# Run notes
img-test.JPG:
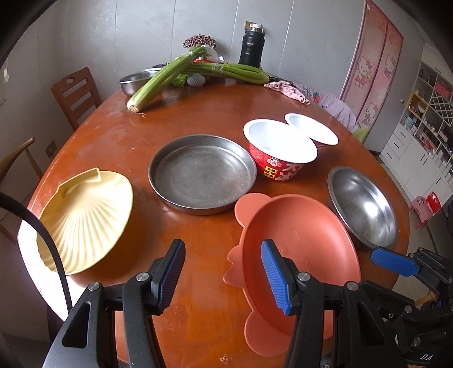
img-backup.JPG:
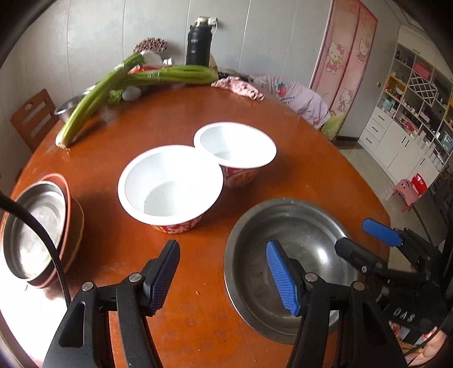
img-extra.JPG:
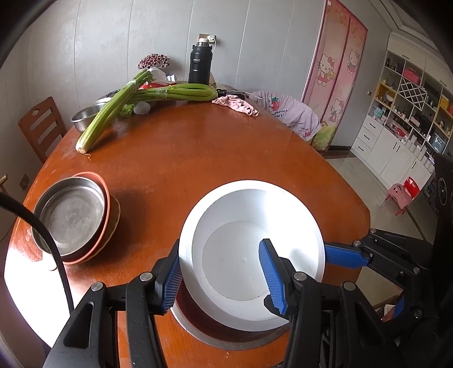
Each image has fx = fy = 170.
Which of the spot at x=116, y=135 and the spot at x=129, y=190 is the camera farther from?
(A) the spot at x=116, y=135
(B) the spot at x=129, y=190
A
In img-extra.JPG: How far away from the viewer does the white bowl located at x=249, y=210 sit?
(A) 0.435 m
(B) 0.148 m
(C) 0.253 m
B
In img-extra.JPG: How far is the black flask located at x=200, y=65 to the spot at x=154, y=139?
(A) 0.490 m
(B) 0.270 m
A
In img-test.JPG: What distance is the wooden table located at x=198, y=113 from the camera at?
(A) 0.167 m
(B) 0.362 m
B
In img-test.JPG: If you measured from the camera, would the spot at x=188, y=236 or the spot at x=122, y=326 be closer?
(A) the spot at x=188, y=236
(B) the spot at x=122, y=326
B
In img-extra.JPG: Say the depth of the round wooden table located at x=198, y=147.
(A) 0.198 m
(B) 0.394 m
B
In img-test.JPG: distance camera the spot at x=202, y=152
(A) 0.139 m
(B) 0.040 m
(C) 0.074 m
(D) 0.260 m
D
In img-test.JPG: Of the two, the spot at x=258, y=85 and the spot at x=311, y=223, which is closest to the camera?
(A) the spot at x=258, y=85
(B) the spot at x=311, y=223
B
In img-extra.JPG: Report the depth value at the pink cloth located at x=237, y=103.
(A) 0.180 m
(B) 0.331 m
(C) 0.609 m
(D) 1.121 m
C
